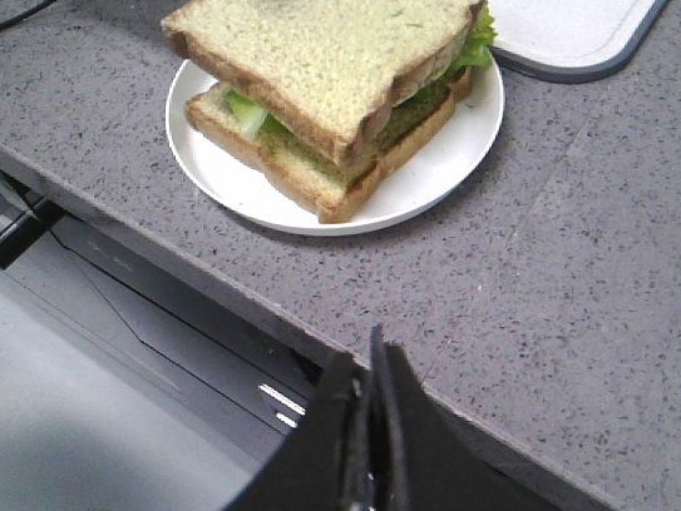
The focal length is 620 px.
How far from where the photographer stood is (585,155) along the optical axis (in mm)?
326

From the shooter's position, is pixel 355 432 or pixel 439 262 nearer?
pixel 355 432

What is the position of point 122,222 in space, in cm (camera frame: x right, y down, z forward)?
(-11.4, -1.8, 32.6)

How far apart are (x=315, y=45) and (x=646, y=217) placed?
0.182 m

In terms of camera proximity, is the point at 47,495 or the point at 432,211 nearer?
the point at 432,211

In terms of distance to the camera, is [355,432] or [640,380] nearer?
[355,432]

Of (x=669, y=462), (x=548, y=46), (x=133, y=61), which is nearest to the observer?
(x=669, y=462)

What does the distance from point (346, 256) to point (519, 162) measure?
109 mm

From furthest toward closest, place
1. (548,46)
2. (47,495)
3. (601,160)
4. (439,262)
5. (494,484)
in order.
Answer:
(47,495)
(548,46)
(601,160)
(439,262)
(494,484)

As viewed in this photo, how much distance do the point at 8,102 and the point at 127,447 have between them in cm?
86.7

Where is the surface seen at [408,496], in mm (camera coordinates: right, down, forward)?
(8, 27, 70)

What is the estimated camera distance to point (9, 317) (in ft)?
4.156

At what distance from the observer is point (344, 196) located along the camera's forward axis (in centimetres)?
29.6

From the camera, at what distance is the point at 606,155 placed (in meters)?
0.326

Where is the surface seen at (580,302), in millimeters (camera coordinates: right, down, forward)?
(109, 21, 281)

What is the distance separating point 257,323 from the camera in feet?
1.062

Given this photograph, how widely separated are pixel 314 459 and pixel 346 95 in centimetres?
21.1

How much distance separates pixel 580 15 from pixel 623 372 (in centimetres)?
23.1

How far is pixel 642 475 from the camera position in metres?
0.241

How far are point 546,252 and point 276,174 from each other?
0.452 ft

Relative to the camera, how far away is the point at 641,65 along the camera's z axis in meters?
0.360

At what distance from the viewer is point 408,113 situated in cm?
32.1

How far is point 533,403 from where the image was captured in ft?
0.847
